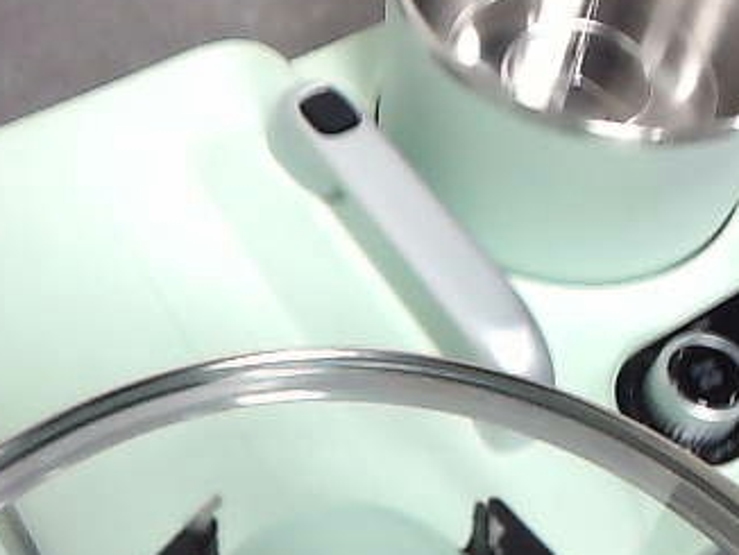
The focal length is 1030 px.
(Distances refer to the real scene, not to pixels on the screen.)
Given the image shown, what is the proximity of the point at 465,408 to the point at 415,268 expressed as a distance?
14.2 centimetres

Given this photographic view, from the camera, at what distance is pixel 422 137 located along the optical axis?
0.371 m

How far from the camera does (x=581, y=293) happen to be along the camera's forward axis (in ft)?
1.288

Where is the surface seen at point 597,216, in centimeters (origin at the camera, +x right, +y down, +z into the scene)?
(7.8, -2.1, 35.7)

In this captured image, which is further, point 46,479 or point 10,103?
point 10,103

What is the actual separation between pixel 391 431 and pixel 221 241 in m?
0.192

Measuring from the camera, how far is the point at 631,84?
42.2cm

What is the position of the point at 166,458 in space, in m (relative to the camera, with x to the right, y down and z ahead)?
(-0.035, 0.031, 0.174)

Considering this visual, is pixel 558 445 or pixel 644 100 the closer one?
pixel 558 445

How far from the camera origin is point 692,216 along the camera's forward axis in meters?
0.373

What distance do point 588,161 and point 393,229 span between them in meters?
0.069

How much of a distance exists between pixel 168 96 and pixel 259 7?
0.568ft

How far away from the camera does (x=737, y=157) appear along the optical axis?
0.350 meters

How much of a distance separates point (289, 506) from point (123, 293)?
186 millimetres

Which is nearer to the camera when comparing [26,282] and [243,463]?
[243,463]

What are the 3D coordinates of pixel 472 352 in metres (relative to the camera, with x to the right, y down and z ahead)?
(0.031, 0.022, 0.307)

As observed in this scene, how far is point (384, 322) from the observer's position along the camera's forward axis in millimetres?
344

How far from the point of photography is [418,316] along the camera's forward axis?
1.122 feet

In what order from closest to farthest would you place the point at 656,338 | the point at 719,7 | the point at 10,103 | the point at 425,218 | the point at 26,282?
the point at 425,218, the point at 26,282, the point at 656,338, the point at 719,7, the point at 10,103

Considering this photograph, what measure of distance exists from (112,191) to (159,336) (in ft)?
0.211

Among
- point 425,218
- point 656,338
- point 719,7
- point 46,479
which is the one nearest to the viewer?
point 46,479

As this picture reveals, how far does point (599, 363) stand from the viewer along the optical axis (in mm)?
376

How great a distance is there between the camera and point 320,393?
0.581 ft
